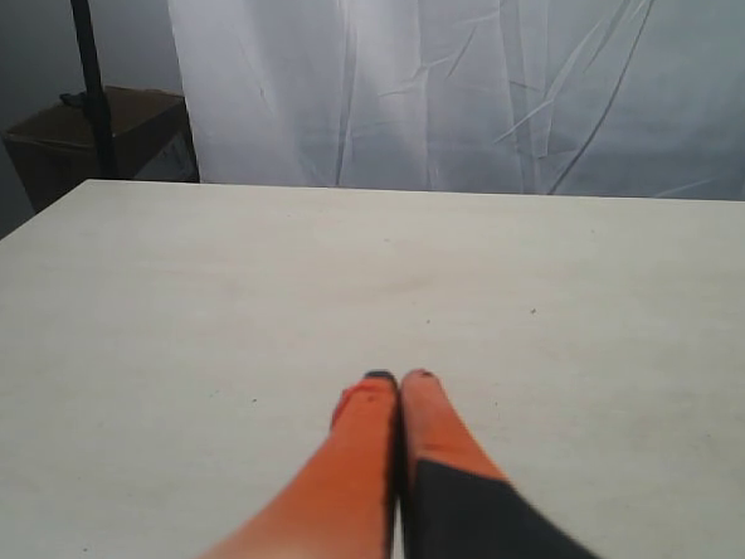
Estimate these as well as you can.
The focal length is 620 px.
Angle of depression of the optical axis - 32°
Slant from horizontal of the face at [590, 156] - 90°
